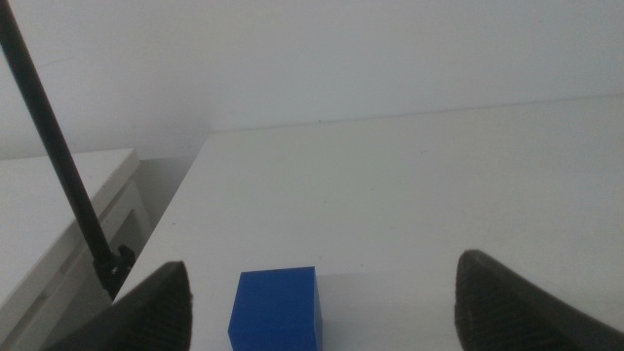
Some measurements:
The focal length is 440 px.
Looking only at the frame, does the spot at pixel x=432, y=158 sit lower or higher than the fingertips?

higher

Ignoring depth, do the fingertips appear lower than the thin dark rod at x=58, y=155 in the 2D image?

yes

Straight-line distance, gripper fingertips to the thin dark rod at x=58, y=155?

40.9 centimetres

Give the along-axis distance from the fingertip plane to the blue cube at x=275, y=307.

12.4 centimetres

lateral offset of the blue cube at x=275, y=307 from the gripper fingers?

left: 2.6 centimetres

